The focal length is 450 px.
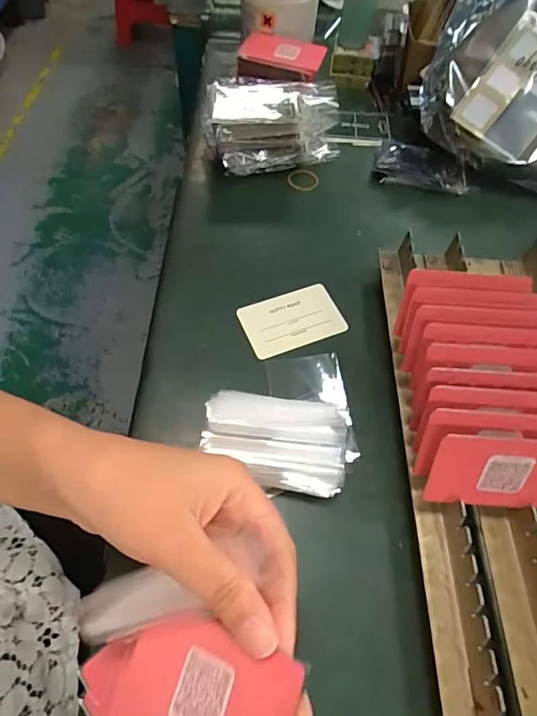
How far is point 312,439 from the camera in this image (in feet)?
1.041

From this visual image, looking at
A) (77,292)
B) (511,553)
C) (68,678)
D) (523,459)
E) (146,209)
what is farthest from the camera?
(146,209)

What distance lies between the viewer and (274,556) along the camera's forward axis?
21.1cm

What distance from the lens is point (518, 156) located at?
0.461m

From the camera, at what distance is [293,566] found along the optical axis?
0.215 m

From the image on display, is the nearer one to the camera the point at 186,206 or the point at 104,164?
the point at 186,206

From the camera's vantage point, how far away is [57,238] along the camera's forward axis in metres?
1.403

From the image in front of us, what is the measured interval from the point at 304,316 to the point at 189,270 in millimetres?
110

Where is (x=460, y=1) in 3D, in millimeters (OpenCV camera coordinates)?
(202, -378, 473)

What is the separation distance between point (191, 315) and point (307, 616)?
238mm

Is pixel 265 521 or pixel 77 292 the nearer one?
pixel 265 521

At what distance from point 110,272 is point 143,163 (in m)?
0.496

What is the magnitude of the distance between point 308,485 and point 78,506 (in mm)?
155

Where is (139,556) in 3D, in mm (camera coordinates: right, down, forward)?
(-60, 90, 208)

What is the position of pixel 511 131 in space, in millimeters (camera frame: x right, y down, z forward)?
(240, -226, 452)

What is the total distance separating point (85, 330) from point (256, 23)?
89.1 cm

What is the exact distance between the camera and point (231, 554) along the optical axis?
21.1 cm

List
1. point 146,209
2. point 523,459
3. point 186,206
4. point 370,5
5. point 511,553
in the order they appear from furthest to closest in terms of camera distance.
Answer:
point 146,209 > point 370,5 > point 186,206 > point 511,553 > point 523,459

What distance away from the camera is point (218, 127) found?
0.432 m

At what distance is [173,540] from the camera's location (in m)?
0.205

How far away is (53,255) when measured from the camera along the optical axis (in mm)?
1383

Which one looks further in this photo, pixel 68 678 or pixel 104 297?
pixel 104 297

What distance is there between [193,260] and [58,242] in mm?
1198
